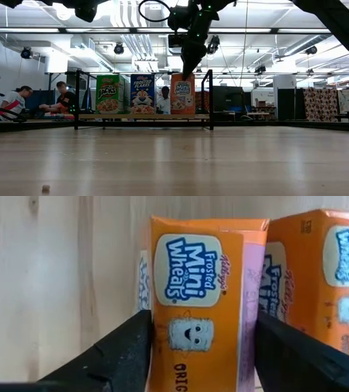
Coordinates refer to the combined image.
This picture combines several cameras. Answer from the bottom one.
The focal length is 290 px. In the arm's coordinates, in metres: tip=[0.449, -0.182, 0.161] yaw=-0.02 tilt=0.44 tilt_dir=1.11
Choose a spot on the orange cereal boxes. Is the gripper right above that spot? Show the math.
Orange cereal boxes: pixel (204, 317)
Where the gripper would land: (207, 323)
Offset right in the picture ≈ -0.007 m
Offset up in the picture ≈ 0.004 m
Picture right, in the arm's axes = (cos(yaw), sin(yaw)) = (cos(-0.02), sin(-0.02)) = (1.000, -0.020)
Picture up, in the arm's axes = (-sin(yaw), cos(yaw)) = (0.020, 1.000)
Move = offset right × picture right + offset up × picture up = -0.007 × (1.000, -0.020) + 0.004 × (0.020, 1.000) = (-0.007, 0.004) m
Goal = tip + move = (0.449, -0.182) + (-0.007, 0.004) = (0.442, -0.178) m
Distance to move = √((-0.007)² + 0.004²) = 0.008 m
Lined up (within 0.02 m)? 0.008 < 0.02, so yes
